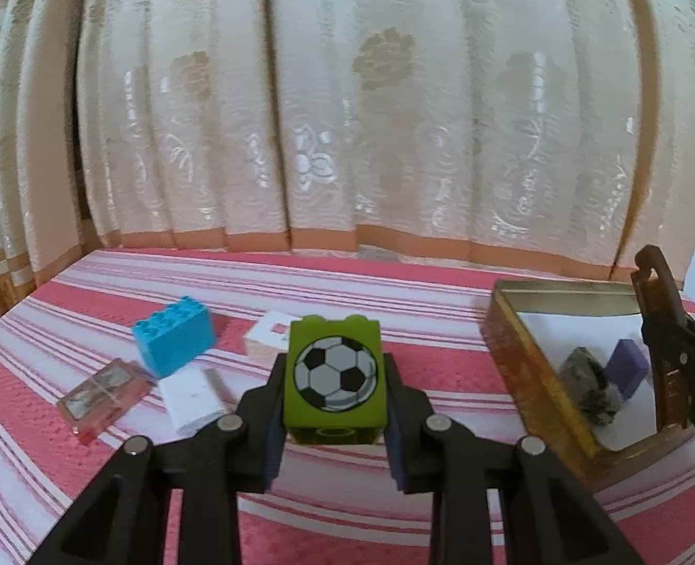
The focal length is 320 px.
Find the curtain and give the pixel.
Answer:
(343, 83)

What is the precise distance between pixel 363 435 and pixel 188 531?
6.4cm

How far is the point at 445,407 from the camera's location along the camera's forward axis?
0.679 ft

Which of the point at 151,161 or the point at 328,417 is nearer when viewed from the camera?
the point at 328,417

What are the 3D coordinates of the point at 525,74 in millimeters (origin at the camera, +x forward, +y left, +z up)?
(283, -221, 254)

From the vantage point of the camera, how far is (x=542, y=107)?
0.976 feet

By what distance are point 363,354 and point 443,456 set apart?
4.3cm

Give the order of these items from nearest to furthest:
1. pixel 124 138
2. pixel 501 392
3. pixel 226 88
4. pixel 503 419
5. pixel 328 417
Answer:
pixel 328 417
pixel 503 419
pixel 501 392
pixel 226 88
pixel 124 138

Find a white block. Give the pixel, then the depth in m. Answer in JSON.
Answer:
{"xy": [190, 398], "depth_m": 0.176}

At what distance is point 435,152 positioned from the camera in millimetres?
346

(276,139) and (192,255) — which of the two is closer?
(276,139)

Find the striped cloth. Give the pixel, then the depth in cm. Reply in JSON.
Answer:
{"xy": [343, 525], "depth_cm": 13.0}

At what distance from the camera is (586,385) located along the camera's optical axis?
0.164 metres

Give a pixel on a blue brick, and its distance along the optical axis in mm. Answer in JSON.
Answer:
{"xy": [174, 340], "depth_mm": 219}

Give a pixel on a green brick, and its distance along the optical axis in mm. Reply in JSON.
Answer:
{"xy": [335, 379], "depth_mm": 94}

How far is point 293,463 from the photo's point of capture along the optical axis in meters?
0.164

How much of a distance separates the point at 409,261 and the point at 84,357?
40.5 centimetres

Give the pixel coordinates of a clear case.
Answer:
(103,394)

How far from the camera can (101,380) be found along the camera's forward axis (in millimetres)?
178

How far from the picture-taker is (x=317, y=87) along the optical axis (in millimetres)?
307

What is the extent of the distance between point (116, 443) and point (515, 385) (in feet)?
0.954

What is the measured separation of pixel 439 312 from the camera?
1.044 feet

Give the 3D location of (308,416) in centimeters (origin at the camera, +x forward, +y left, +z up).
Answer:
(8.7, 1.1, -3.9)
